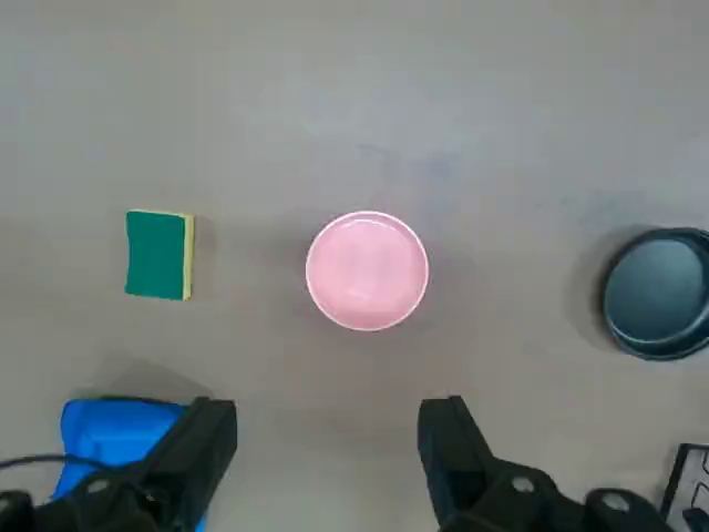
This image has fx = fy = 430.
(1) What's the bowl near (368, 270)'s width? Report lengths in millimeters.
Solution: 136 mm
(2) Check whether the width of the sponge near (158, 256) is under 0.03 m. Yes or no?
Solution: no
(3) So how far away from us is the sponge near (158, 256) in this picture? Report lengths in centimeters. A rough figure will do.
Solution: 50 cm
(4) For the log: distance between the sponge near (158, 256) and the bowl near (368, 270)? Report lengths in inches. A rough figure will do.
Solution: 10 in
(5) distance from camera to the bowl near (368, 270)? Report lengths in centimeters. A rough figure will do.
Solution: 51 cm
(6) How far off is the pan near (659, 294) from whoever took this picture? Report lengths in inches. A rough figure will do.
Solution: 21 in
